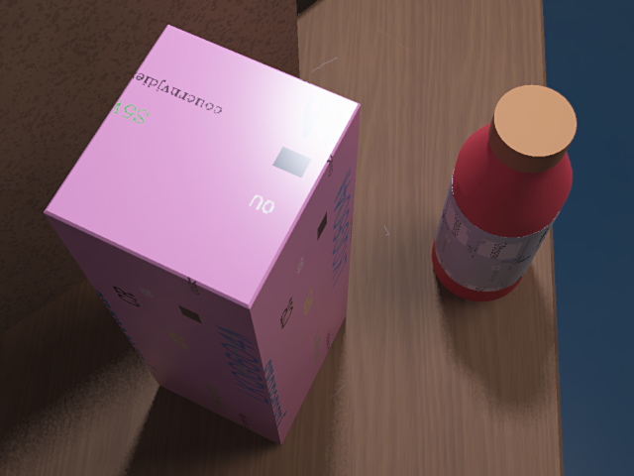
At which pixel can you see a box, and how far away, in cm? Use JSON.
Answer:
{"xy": [219, 226], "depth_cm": 25.4}

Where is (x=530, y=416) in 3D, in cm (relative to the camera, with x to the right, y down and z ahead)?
(10.0, 8.3, 43.0)

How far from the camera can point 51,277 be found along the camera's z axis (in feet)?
1.425

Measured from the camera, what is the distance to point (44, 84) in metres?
0.323

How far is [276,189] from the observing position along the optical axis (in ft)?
0.847

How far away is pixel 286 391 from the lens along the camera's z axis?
37.0cm

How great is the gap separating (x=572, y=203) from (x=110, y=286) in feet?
3.433

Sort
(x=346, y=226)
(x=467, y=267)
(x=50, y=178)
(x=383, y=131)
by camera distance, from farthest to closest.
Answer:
(x=383, y=131), (x=467, y=267), (x=50, y=178), (x=346, y=226)

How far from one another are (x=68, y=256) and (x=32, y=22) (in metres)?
0.157

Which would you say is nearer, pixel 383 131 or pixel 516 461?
pixel 516 461

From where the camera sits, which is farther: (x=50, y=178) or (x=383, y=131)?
(x=383, y=131)

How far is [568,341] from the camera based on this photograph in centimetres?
118.2

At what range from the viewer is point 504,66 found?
1.658 feet

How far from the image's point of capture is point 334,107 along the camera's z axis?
0.880 ft

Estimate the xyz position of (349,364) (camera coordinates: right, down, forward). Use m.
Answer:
(0.015, 0.060, 0.441)

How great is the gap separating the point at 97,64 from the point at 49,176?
0.193 ft

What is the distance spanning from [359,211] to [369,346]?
0.234 ft

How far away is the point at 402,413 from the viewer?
431 mm
